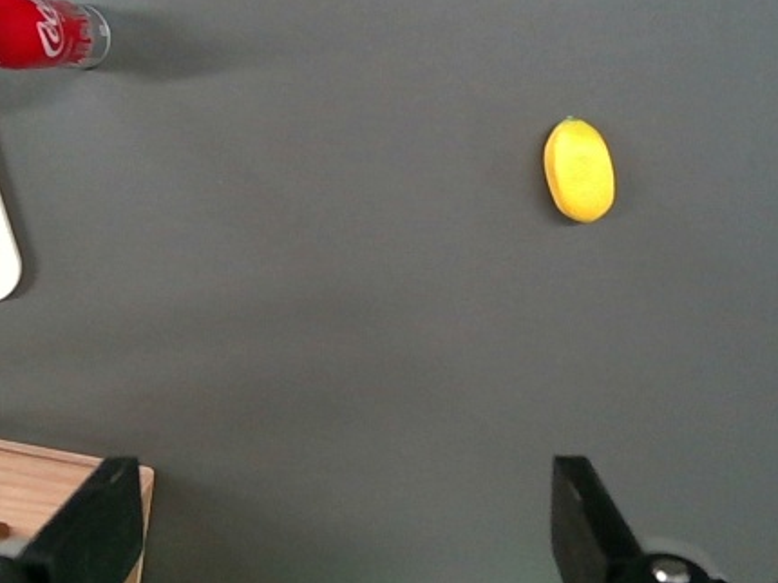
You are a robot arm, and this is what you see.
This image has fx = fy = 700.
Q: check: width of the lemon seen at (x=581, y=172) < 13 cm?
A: yes
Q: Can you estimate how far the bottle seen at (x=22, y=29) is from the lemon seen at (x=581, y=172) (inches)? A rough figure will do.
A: approximately 16 in
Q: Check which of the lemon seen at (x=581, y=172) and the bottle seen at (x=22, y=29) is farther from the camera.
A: the lemon
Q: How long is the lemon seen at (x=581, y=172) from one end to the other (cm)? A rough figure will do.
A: approximately 8 cm
